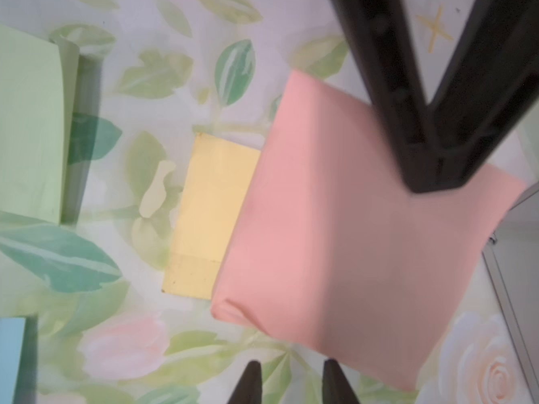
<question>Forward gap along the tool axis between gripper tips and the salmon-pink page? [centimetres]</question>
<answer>about 1.1 centimeters</answer>
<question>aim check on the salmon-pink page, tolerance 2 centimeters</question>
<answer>no</answer>
